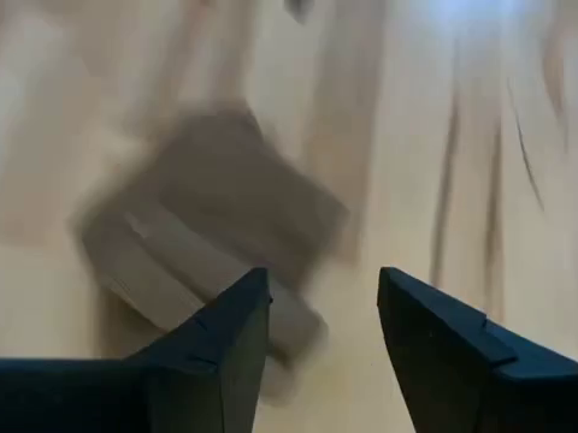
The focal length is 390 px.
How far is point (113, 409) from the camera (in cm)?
3.6
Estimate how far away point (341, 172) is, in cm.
25.6
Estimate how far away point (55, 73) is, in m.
0.258
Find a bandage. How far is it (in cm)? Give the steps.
Position in the image: (208, 229)
Edges: (144, 167), (317, 340)
Size in pixels = sqrt((317 - 144)^2 + (340 - 167)^2) = 245 px
Actual size ≈ 14.9 cm
Distance from the camera = focal length * actual size / size in pixels = 390 * 14.9 / 245 = 23.7 cm
